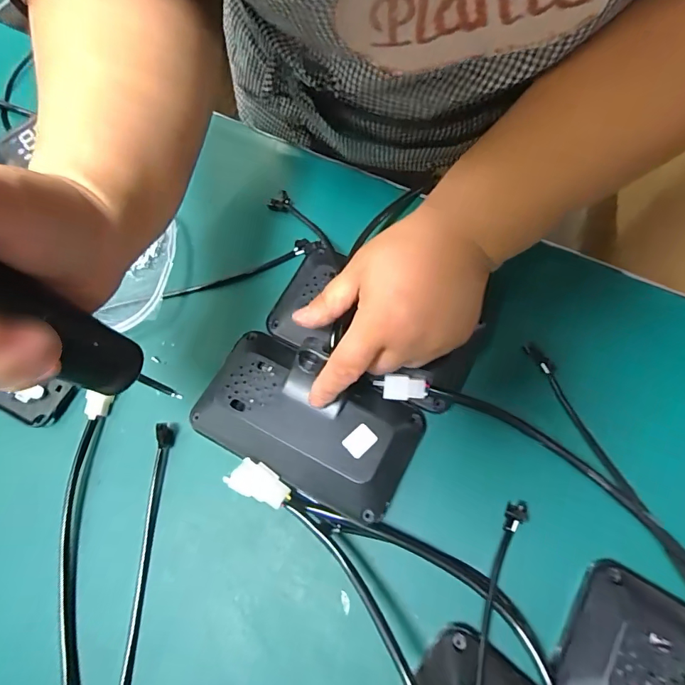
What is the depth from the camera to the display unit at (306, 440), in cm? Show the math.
Edges: (210, 381), (402, 478)
Real size parallel to the image plane ≈ 15.3 cm
Apparent size = sqrt((402 - 210)^2 + (478 - 381)^2) = 215 px
Focal length ≈ 430 px
Distance = focal length * real size / apparent size = 430 * 15.3 / 215 = 30.6 cm
